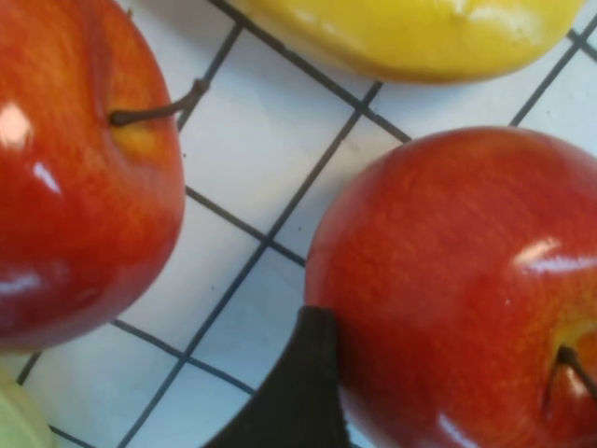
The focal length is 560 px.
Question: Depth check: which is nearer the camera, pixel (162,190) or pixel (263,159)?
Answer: Pixel (162,190).

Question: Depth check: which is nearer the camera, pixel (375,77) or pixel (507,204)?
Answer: Pixel (507,204).

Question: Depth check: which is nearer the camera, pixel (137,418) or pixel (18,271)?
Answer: Pixel (18,271).

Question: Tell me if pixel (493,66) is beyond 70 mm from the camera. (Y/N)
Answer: Y.

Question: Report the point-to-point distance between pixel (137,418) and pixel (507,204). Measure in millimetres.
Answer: 149 mm.

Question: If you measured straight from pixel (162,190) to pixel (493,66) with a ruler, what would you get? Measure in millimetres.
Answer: 77 mm.

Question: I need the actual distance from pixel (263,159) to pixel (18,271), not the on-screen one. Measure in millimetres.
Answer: 79 mm.

